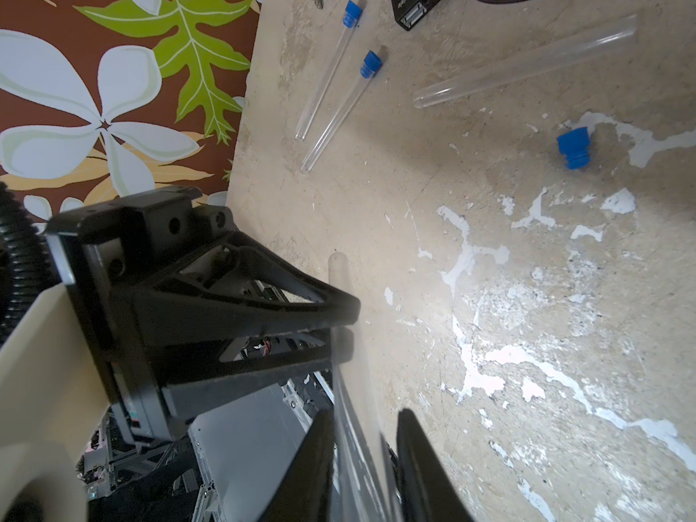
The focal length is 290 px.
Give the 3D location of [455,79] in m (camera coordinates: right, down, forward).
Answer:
(0.090, -0.140, 0.237)

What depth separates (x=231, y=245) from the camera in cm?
15.1

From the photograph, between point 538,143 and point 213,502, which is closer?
point 538,143

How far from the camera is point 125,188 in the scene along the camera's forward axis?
0.557 metres

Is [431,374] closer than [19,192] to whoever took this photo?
Yes

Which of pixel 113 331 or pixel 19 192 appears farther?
pixel 19 192

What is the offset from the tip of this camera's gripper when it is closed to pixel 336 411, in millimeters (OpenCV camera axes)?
(-9, -2, 6)

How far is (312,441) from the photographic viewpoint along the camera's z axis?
0.079 meters

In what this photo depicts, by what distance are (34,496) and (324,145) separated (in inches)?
14.00

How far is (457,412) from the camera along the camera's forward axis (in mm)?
247

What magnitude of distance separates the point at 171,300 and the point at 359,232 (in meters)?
0.238

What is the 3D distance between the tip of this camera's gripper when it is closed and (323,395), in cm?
31.4

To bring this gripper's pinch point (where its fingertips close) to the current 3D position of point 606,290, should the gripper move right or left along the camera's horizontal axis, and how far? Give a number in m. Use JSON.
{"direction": "right", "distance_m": 0.152}

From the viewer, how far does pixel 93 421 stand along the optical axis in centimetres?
11.6

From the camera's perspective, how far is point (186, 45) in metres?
0.504

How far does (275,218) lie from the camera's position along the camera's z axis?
0.471 metres

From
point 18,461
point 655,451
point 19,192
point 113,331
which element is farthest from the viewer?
point 19,192

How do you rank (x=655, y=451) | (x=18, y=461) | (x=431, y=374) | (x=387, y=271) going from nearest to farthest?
(x=18, y=461) < (x=655, y=451) < (x=431, y=374) < (x=387, y=271)

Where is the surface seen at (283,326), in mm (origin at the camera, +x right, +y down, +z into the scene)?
(-26, 25, 121)

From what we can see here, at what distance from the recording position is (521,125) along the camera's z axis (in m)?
0.203

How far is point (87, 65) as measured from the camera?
45.1 cm

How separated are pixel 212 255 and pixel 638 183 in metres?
0.234

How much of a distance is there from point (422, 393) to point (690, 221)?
0.217m

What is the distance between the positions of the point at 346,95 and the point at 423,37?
106mm

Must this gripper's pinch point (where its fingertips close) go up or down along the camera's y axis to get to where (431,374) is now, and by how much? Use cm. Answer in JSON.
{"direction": "down", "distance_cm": 4.7}

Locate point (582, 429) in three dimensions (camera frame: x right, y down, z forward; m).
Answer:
(0.152, 0.102, 0.182)

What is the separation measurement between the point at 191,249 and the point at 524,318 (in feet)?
0.708
